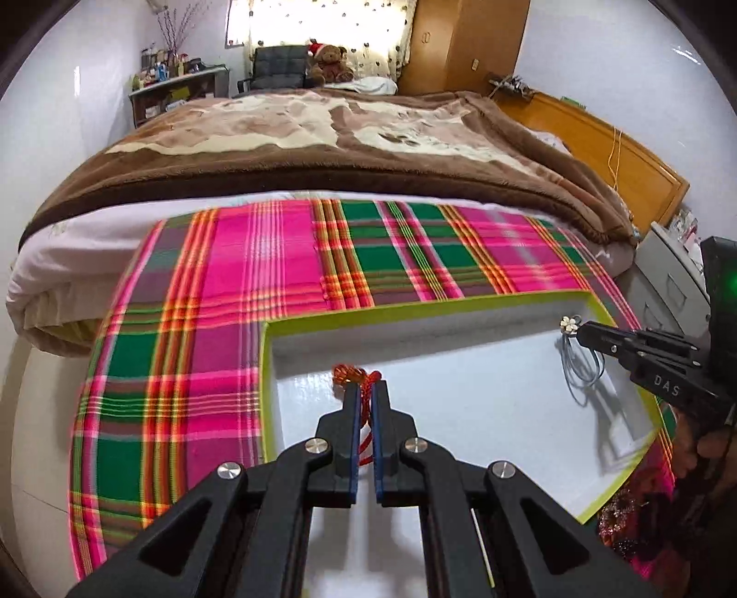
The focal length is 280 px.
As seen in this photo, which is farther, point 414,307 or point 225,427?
point 414,307

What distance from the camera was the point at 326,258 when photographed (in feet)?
0.740

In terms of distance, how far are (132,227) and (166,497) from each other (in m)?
0.373

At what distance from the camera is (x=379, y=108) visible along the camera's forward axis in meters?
1.049

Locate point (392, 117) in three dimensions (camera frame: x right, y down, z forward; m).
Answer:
(0.113, -0.803, 0.931)

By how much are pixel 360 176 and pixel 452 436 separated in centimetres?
37.2

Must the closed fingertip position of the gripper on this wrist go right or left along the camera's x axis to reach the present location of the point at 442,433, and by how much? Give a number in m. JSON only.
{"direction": "right", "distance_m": 0.044}

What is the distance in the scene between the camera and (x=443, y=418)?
15.0cm

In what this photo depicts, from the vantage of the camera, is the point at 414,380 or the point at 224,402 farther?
the point at 414,380

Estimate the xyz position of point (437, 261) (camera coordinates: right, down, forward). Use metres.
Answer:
(0.065, -0.048, 0.243)

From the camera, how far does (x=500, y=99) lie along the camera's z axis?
4.357 feet

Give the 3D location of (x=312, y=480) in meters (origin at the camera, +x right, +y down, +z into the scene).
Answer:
(-0.014, 0.044, 0.067)

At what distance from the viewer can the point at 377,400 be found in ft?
0.336

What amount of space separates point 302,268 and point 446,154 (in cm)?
66.1

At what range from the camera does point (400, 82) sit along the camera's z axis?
5.858 feet

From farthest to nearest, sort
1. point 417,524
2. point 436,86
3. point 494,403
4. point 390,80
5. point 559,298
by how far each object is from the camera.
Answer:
point 390,80, point 436,86, point 559,298, point 494,403, point 417,524

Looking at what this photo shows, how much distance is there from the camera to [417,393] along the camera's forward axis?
0.159 meters

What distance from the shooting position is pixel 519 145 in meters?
0.926

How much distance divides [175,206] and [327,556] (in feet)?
1.439

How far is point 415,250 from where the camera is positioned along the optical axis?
0.249 metres

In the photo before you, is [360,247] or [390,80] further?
[390,80]

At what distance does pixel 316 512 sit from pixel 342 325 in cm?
10.0

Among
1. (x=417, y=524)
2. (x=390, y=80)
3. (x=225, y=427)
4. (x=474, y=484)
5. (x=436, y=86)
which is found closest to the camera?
(x=474, y=484)

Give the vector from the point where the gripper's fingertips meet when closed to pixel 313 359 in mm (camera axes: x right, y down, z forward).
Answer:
(-29, -10, 31)

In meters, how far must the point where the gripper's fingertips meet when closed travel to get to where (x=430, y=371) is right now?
0.056

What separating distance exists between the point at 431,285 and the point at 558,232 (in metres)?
0.275

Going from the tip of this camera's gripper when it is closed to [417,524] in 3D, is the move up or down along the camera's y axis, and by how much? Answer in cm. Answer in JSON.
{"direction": "down", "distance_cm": 6.9}
